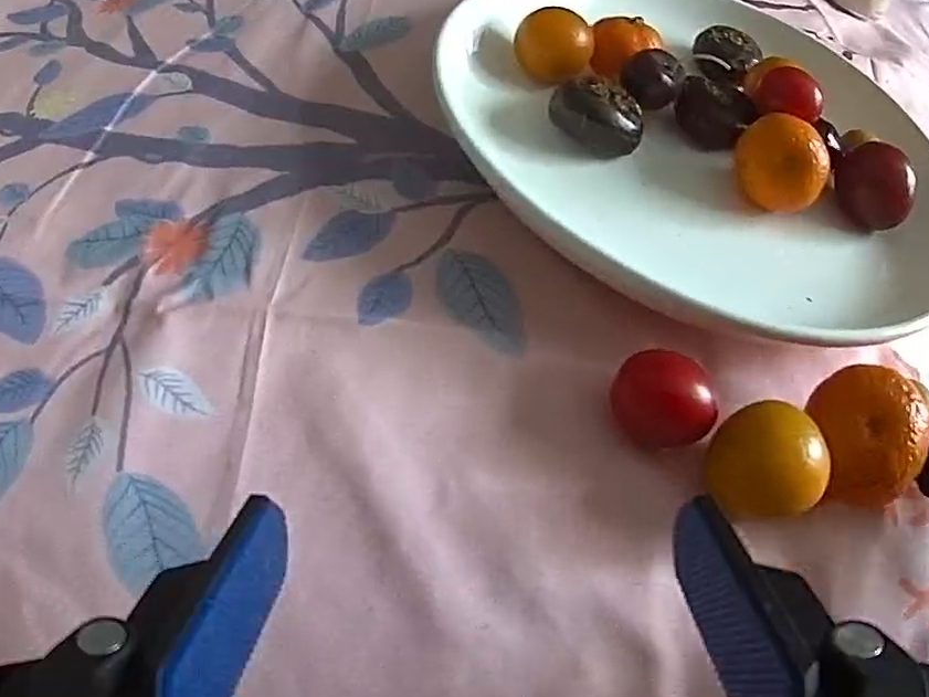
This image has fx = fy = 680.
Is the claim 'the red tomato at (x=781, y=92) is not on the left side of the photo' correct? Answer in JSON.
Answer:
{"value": "yes"}
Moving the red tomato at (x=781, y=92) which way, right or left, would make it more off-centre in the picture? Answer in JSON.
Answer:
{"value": "right"}
